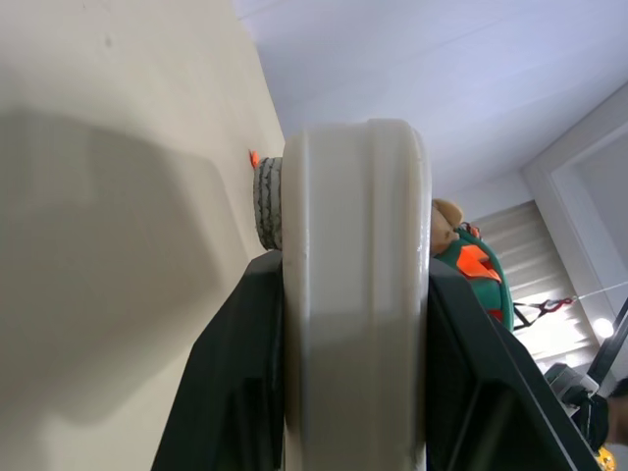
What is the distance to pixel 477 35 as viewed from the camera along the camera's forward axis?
2.950 ft

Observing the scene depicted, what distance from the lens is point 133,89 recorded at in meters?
0.18

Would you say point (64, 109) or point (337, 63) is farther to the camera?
point (337, 63)

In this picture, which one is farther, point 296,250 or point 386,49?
point 386,49

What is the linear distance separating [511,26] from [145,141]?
1003 mm

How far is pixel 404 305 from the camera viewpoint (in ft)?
0.22

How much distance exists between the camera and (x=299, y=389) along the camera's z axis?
0.07 metres

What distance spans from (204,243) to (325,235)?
6.01 inches

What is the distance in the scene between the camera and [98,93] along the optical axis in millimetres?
155

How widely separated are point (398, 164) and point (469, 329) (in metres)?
0.03

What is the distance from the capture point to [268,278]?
2.84 inches

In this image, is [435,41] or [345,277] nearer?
[345,277]

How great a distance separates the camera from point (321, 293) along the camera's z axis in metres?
0.07

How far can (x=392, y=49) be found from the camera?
34.51 inches

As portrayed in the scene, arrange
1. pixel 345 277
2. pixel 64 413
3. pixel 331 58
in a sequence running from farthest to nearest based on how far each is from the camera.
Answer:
1. pixel 331 58
2. pixel 64 413
3. pixel 345 277

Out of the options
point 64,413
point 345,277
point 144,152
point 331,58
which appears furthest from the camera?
point 331,58

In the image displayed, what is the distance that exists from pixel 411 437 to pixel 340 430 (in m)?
0.01

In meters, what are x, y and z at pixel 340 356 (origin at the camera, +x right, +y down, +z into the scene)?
(0.005, 0.021, 0.067)

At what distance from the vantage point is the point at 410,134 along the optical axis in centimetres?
6.9

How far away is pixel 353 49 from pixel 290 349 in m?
0.90

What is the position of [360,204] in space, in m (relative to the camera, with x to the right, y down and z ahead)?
(0.008, -0.006, 0.068)

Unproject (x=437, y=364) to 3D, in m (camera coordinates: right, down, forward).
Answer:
(0.020, 0.021, 0.063)

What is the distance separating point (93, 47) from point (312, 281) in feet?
0.52
